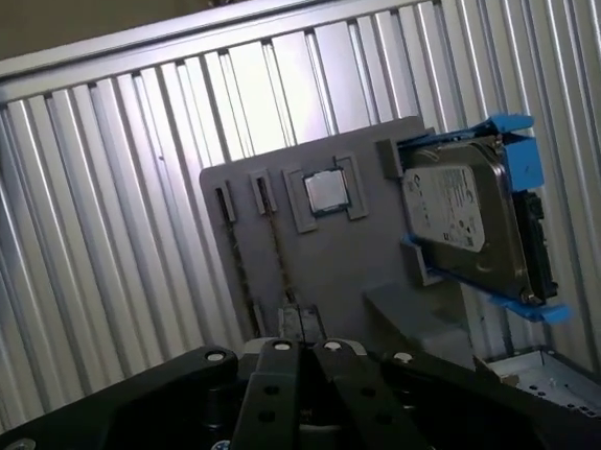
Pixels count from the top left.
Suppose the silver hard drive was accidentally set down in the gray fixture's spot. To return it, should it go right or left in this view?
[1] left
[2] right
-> [2]
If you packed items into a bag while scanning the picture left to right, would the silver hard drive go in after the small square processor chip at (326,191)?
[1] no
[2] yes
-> [2]
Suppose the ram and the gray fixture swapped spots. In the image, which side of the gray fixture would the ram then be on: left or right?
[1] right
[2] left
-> [1]
